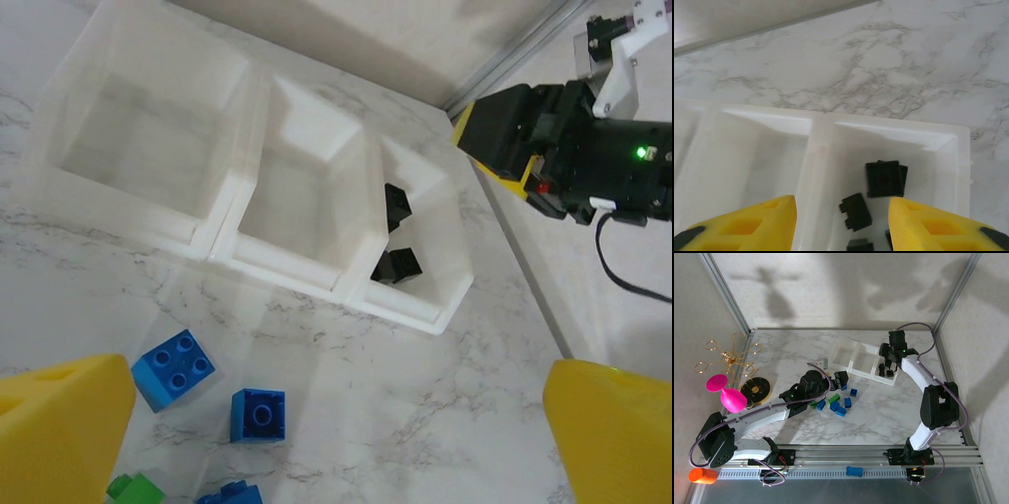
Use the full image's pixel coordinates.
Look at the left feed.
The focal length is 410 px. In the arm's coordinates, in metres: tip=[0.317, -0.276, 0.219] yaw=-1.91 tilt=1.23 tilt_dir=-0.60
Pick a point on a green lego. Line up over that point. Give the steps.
Green lego: pixel (137, 488)
Spot straight below the gripper: (141, 468)
Gap right in the picture ≈ 0.000 m
Gap up in the picture ≈ -0.009 m
Picture right, in the arm's axes = (cos(yaw), sin(yaw)) = (cos(-1.91), sin(-1.91)) = (-0.333, -0.943)
Picture up, in the arm's axes = (-sin(yaw), cos(yaw)) = (0.943, -0.333)
Move = gap right × picture right + gap up × picture up = 0.000 × (-0.333, -0.943) + (-0.009) × (0.943, -0.333) = (-0.008, 0.003) m
Goal = tip + move = (0.317, -0.276) + (-0.008, 0.003) = (0.309, -0.273) m
Length of the move = √((-0.008)² + 0.003²) = 0.009 m
Lined up before the move (within 0.02 m)? 0.009 < 0.02, so yes
